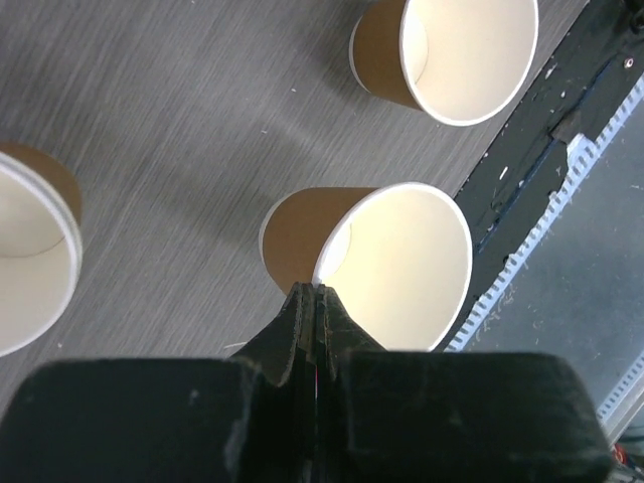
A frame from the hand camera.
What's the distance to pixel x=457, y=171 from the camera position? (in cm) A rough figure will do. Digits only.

34

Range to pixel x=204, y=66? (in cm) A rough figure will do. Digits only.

24

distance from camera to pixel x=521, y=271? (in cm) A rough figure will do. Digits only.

42

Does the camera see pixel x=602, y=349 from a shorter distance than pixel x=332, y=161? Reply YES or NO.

NO

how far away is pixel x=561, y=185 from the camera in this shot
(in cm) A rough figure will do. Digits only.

39

